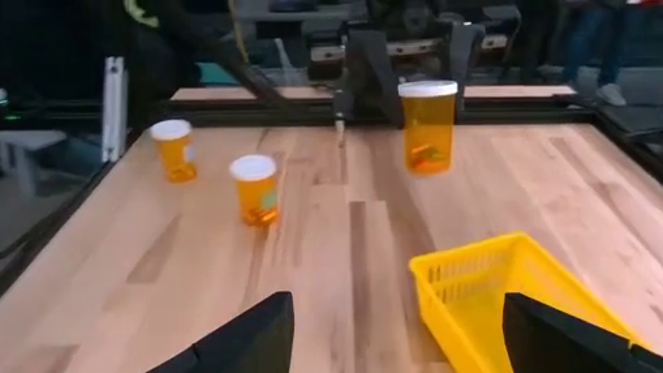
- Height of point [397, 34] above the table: 197 mm.
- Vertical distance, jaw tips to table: 196 mm.
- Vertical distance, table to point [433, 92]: 173 mm.
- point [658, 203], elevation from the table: 0 mm.
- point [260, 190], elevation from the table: 46 mm.
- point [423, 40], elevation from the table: 192 mm.
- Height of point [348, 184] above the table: 0 mm.
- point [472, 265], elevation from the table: 41 mm.
